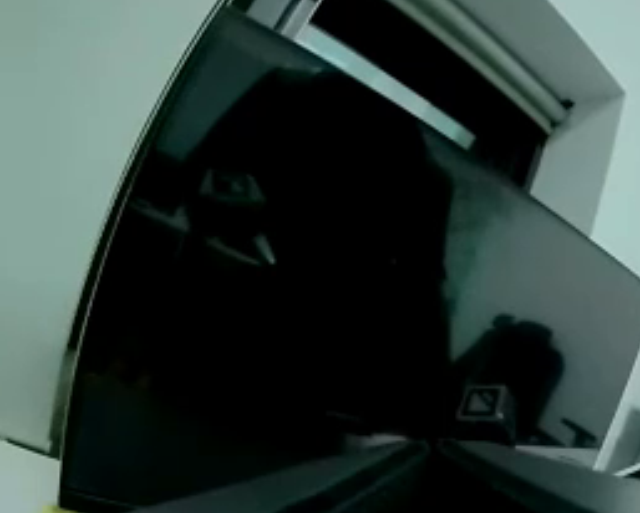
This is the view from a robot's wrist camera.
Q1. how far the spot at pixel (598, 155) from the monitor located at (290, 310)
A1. ~86.9 centimeters.

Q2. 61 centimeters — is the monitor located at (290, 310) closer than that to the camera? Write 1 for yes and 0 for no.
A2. 1

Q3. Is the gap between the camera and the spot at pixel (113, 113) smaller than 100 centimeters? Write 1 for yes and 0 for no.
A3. 1

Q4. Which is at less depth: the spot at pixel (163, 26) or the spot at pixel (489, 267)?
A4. The spot at pixel (489, 267).

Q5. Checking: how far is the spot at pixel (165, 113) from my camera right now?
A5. ~23.3 centimeters.

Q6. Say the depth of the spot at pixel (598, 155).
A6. ~72.1 centimeters.

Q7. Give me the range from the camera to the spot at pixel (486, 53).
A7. ~77.4 centimeters.

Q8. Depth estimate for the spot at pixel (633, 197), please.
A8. ~73.4 centimeters.

